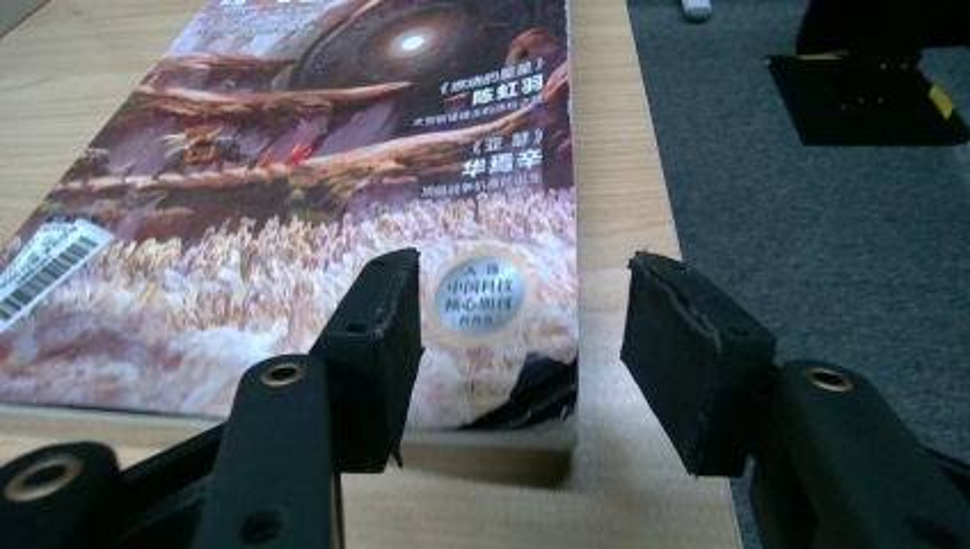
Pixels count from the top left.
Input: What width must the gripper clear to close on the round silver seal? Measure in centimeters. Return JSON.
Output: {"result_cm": 2.3}
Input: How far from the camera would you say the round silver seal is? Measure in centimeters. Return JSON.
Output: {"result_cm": 13.0}
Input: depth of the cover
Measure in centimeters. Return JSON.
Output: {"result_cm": 18.1}
